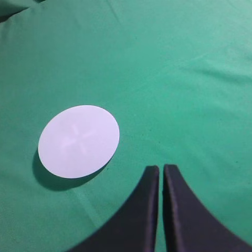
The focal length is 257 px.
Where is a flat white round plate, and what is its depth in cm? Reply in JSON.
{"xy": [79, 141], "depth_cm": 38.2}
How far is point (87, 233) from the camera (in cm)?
31.8
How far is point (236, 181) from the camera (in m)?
0.312
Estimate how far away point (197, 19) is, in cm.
46.9
